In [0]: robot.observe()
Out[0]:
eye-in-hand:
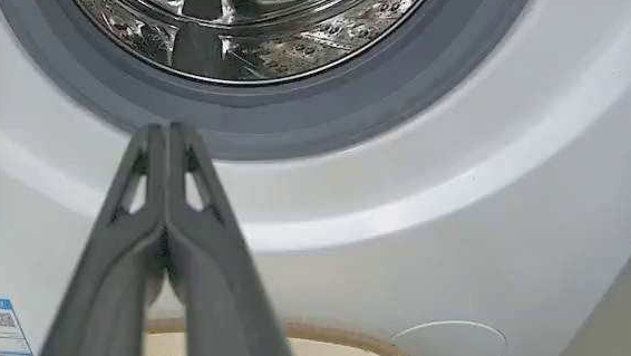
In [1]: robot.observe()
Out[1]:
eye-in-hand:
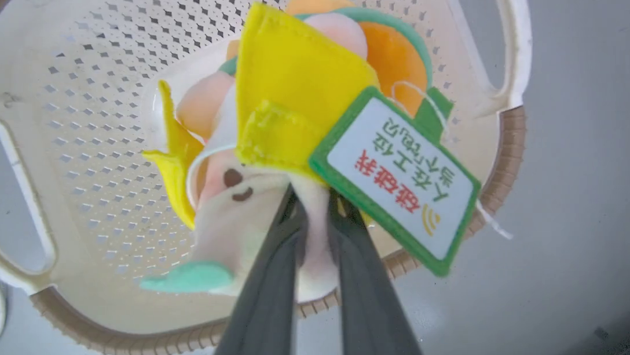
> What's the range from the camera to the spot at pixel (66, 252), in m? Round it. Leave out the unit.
0.18
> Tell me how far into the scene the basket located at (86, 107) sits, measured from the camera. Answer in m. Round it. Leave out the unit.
0.23
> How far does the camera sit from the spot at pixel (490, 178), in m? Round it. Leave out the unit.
0.15
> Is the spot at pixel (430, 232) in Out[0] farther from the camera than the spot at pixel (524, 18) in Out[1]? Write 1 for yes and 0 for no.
1
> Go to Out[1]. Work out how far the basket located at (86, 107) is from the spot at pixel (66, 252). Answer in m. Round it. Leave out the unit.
0.12
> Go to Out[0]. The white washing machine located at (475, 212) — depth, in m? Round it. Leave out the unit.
0.44
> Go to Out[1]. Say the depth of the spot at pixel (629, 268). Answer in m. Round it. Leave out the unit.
0.30
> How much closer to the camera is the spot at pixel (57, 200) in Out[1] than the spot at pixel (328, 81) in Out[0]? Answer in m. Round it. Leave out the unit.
0.25
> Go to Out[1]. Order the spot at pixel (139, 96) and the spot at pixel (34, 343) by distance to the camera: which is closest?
spot at pixel (139, 96)
